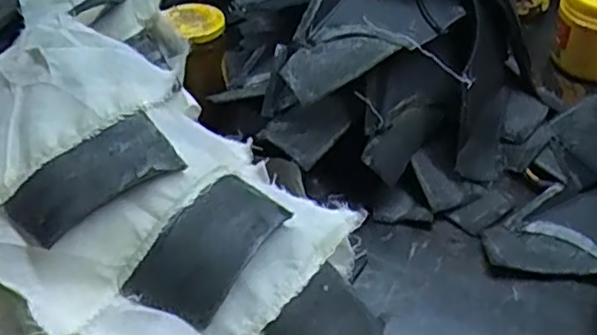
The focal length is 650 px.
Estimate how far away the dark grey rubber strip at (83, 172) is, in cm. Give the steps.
Opposite edges: (15, 224), (164, 136)
Actual span ≈ 11.7 cm
Apparent span = √((164 - 15)² + (224 - 136)²) = 173 px
Depth = focal length × actual span / apparent span = 650 × 11.7 / 173 = 44.0 cm
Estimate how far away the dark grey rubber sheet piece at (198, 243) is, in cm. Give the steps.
Opposite edges: (253, 186), (158, 309)
Actual span ≈ 10.0 cm
Apparent span = √((253 - 158)² + (309 - 186)²) = 155 px
Depth = focal length × actual span / apparent span = 650 × 10.0 / 155 = 41.9 cm
